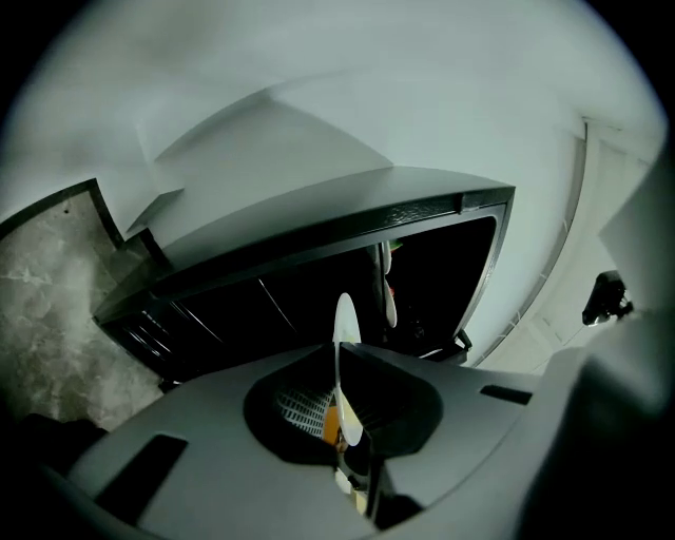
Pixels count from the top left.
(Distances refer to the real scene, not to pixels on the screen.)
distance the spot at pixel x=392, y=311 to the spot at pixel x=383, y=250: 5.8 inches.
depth order the spot at pixel x=392, y=311 vs the spot at pixel x=383, y=250 - farther: The spot at pixel x=392, y=311.
